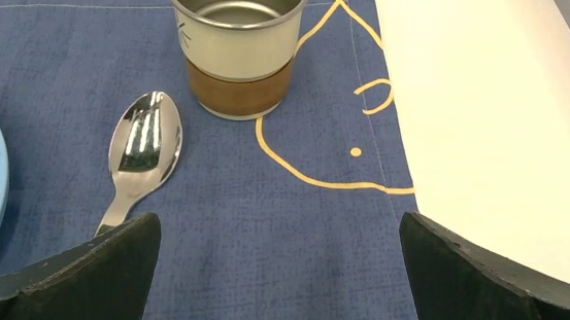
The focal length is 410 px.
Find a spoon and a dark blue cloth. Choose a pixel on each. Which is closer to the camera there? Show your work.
Spoon: pixel (147, 139), depth ≈ 22.9 cm
Dark blue cloth: pixel (280, 309), depth ≈ 20.3 cm
Comparison: 20.3 < 22.9
Answer: dark blue cloth
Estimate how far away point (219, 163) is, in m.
0.247
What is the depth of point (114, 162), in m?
0.228
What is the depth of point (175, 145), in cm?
23.8
